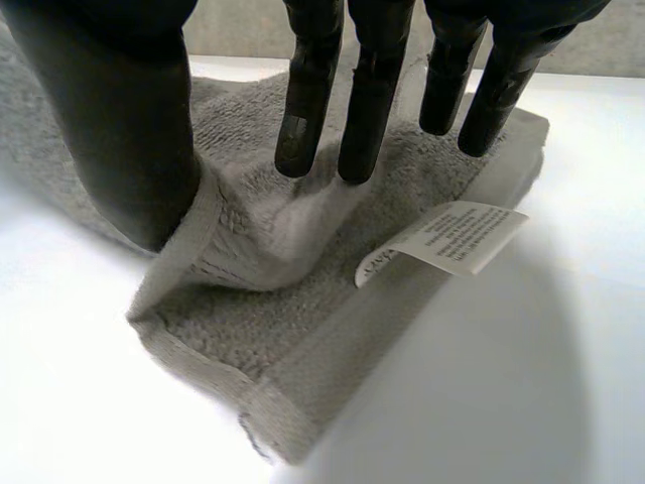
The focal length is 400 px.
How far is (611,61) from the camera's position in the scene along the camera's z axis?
0.529 metres

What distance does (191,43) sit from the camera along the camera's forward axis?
874 millimetres

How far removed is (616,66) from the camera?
0.528m

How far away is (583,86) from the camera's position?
0.491 metres

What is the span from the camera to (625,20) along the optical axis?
505 mm
